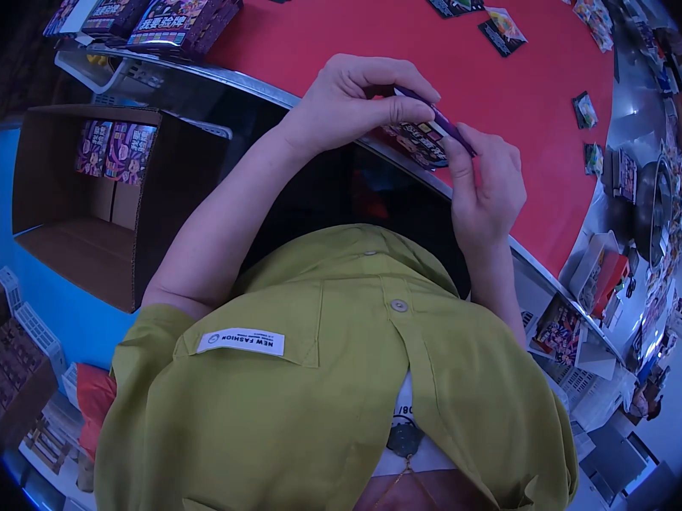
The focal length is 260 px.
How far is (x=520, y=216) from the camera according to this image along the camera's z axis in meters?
0.347

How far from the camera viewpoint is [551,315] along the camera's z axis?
0.767 metres

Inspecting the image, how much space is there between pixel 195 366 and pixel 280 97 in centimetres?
25.3

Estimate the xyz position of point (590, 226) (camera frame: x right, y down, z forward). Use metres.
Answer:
(0.489, -0.057, 0.337)

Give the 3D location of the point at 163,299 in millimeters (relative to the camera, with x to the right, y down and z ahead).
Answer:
(-166, 41, 202)

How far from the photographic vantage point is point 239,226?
0.707ft

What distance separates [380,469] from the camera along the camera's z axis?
0.370ft

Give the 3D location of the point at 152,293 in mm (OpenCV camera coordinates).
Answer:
(-187, 38, 208)

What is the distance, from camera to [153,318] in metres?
0.178

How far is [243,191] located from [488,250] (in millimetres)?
211

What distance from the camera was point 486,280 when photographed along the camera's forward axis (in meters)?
0.224

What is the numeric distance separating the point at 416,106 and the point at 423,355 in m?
0.173

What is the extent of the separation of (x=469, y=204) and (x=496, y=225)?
0.089ft

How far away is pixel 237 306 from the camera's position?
160 mm

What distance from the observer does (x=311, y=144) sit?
184 millimetres

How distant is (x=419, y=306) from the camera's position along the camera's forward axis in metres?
0.187

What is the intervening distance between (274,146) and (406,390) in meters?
0.202
